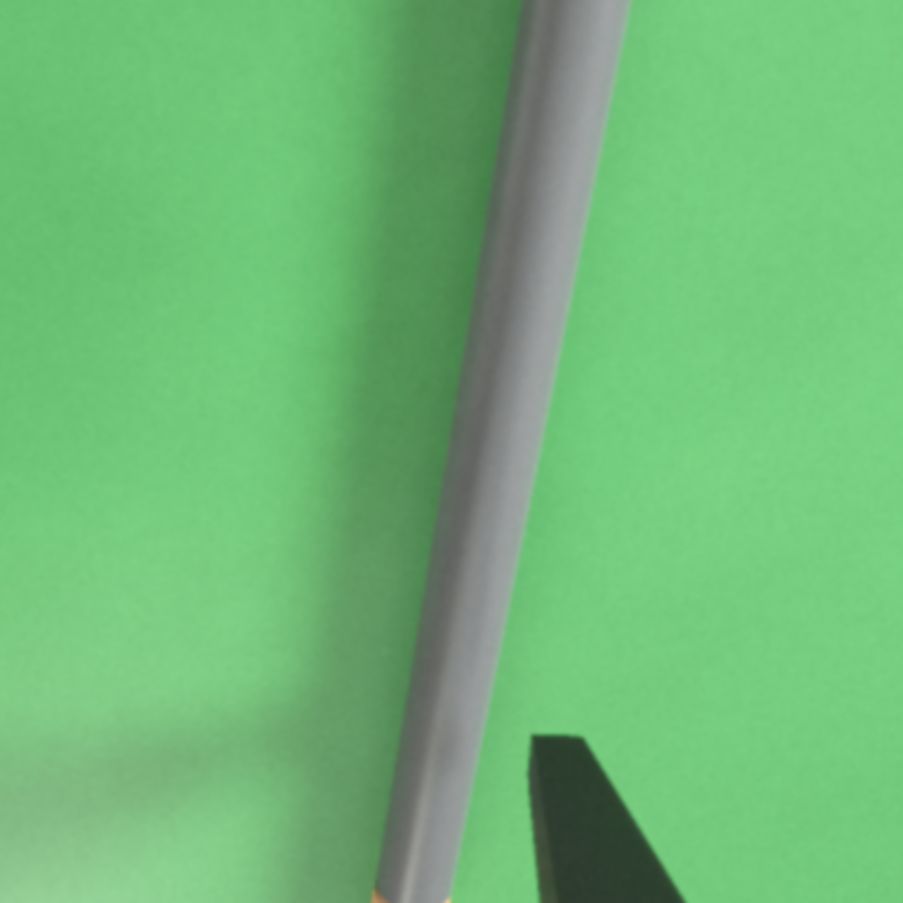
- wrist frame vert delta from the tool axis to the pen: Up: 33 millimetres
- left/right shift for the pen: Right: 20 millimetres
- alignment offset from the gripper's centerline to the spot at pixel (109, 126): Left: 9 millimetres / up: 47 millimetres
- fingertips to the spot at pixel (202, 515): 19 millimetres
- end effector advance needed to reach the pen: 6 millimetres
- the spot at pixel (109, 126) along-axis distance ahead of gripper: 13 millimetres
